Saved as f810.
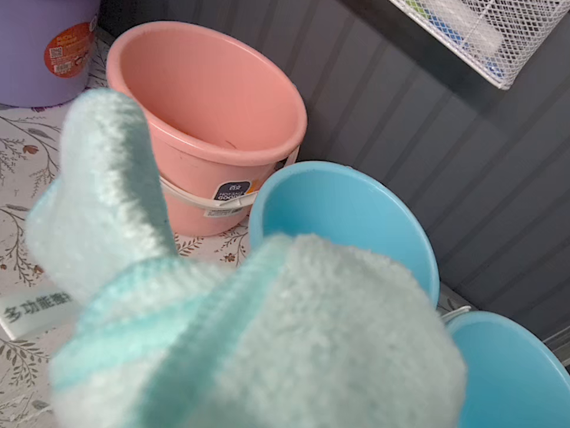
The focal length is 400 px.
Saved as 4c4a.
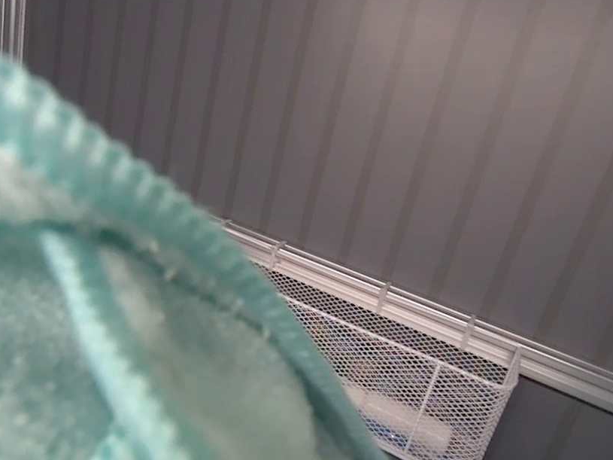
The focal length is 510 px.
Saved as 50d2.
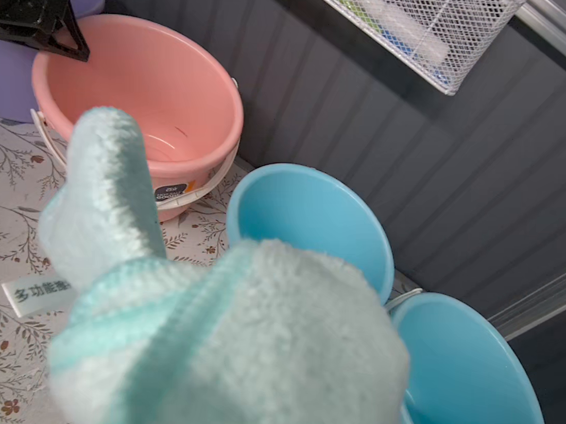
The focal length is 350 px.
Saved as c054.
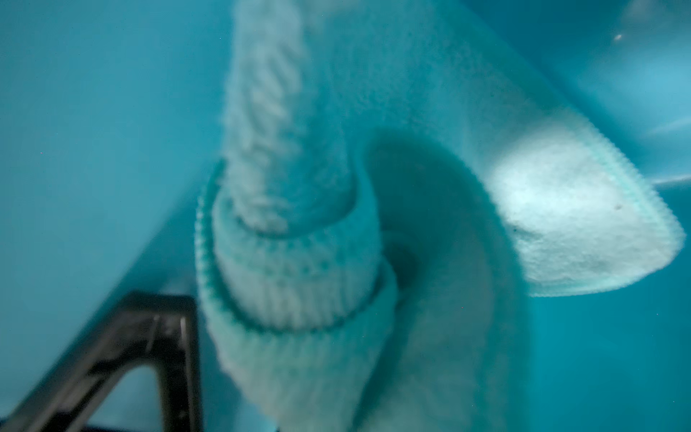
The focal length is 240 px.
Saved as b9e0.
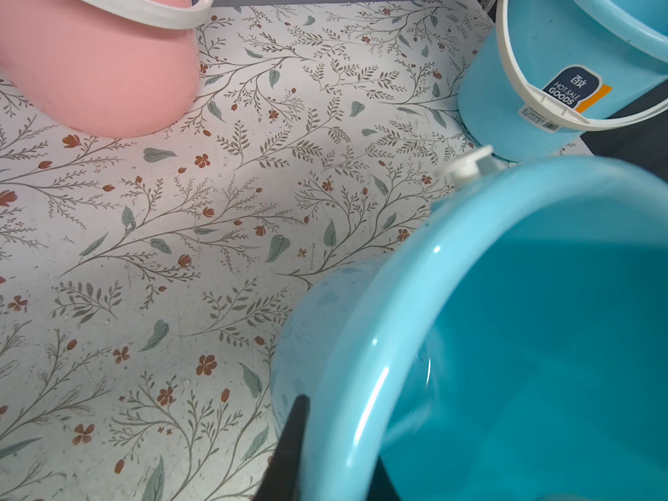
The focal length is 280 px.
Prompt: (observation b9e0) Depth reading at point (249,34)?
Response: Roughly 39.0 centimeters from the viewpoint.

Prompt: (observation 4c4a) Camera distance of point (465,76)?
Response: Close to 56.6 centimeters.

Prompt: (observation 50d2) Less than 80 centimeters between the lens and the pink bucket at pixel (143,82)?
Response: yep

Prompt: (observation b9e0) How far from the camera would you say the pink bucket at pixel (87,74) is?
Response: 21.1 centimeters or so.

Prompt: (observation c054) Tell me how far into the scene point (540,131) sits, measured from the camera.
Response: That's 10.0 centimeters.

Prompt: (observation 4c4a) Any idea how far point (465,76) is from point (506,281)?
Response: roughly 20.6 centimeters

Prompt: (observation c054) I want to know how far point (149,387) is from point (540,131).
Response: approx 16.3 centimeters

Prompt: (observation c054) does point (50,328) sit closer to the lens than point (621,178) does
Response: yep

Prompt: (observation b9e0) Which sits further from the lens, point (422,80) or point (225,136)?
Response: Point (422,80), I'd say.

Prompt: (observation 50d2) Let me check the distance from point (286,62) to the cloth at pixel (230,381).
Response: 63.3 centimeters or so.

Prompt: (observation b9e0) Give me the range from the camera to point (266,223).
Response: 29.9 centimeters or so.

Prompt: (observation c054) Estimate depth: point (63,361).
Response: It's roughly 6.1 centimeters from the lens.

